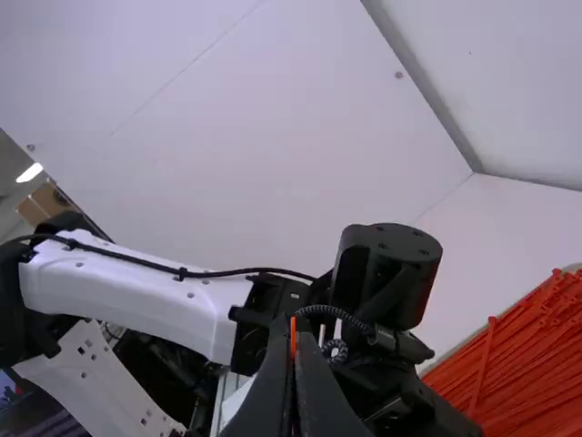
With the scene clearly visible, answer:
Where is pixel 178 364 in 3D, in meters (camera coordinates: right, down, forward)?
(-0.649, 0.811, 2.029)

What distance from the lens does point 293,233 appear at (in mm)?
860

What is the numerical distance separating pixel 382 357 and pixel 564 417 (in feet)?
0.854

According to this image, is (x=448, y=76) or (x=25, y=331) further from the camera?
(x=448, y=76)

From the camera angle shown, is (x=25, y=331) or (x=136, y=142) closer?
(x=25, y=331)

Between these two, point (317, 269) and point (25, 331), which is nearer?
point (25, 331)

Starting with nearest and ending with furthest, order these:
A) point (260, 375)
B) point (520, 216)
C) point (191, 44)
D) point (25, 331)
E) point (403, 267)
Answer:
point (260, 375) → point (403, 267) → point (25, 331) → point (520, 216) → point (191, 44)

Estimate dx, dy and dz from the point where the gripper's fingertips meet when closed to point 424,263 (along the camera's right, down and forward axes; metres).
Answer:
(0.083, -0.009, 0.132)

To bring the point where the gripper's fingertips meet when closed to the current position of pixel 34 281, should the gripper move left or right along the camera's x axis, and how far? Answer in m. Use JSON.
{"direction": "left", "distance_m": 0.206}

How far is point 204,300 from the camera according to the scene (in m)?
0.273

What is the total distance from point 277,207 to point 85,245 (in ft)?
1.853

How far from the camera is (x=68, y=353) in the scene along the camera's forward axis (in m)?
0.332

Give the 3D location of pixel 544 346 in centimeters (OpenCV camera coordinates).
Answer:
(29.4, 14.4, 41.1)

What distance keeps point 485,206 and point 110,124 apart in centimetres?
80.9

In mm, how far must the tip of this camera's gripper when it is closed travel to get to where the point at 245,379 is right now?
710

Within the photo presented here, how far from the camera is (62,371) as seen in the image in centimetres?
33.5

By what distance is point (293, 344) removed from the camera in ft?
0.276

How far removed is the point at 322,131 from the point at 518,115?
1.259ft

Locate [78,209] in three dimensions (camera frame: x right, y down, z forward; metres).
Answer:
(-0.481, -0.029, 0.797)

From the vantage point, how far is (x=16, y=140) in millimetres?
745

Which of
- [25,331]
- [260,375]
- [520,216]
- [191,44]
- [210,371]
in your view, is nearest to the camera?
[260,375]

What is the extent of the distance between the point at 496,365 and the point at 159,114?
0.750 meters

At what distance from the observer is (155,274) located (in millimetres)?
288

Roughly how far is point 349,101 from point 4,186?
9.770ft

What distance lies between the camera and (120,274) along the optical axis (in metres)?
0.281

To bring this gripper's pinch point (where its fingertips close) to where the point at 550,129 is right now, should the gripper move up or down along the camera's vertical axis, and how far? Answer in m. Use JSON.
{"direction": "up", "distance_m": 0.191}

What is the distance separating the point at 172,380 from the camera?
2.104 metres
